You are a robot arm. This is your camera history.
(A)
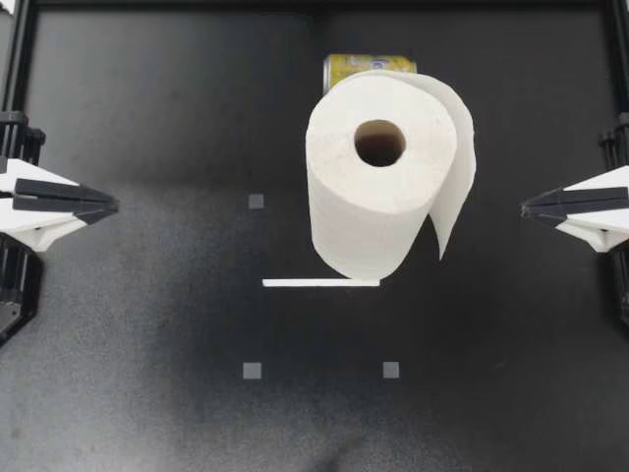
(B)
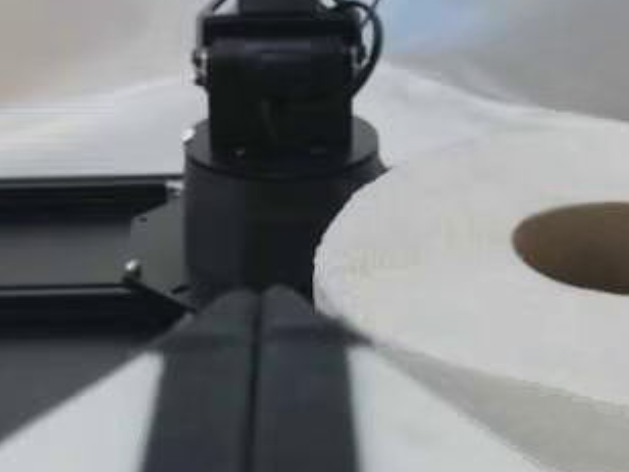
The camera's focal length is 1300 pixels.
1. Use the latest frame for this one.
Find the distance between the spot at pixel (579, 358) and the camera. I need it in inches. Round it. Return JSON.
{"answer_in": 9}
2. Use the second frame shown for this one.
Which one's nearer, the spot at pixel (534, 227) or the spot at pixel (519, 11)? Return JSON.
{"answer": "spot at pixel (534, 227)"}
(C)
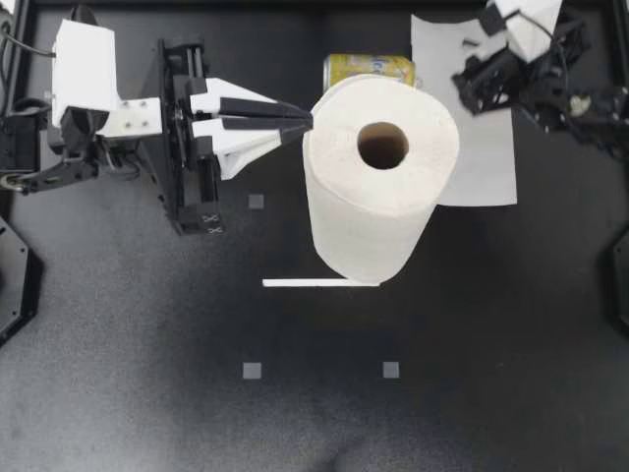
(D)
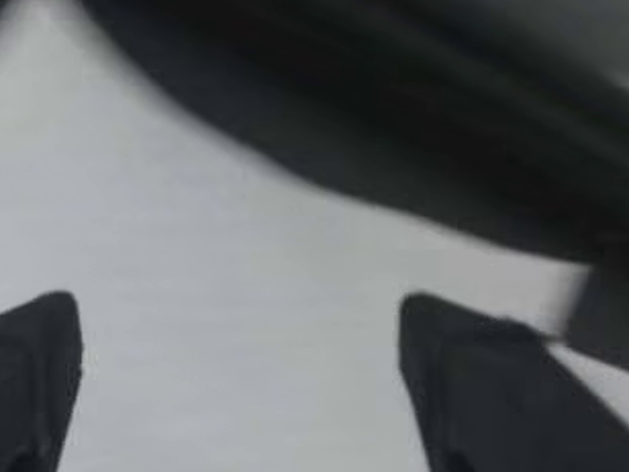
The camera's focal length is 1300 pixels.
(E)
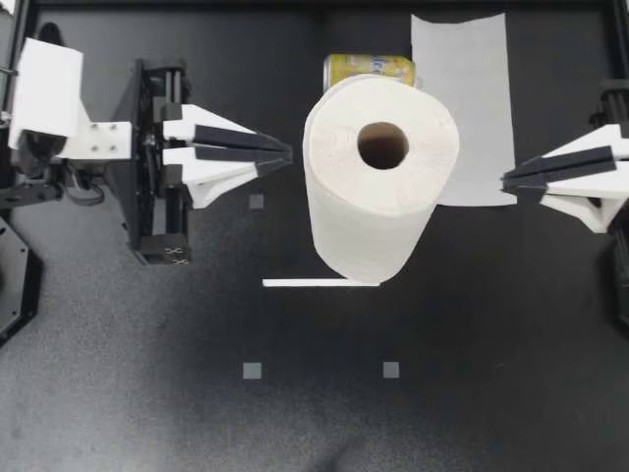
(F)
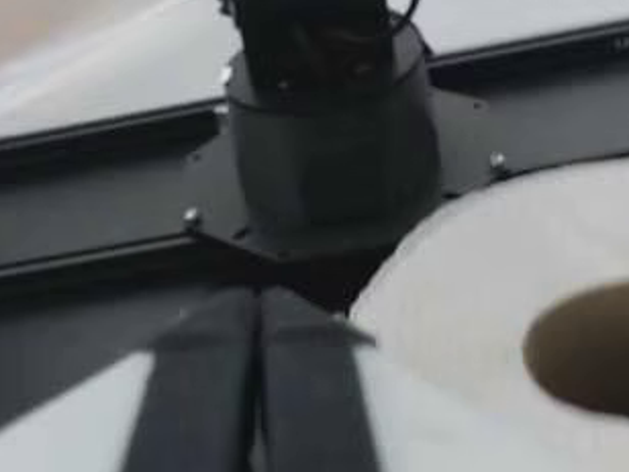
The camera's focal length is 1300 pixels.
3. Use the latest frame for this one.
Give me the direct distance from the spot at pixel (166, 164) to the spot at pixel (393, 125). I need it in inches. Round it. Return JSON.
{"answer_in": 9}
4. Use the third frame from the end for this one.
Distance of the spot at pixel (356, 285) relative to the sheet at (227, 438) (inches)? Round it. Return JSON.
{"answer_in": 2}
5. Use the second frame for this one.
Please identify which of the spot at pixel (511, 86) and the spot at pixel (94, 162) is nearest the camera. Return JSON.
{"answer": "spot at pixel (94, 162)"}
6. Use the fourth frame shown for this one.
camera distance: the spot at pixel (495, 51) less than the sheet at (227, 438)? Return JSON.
{"answer": false}
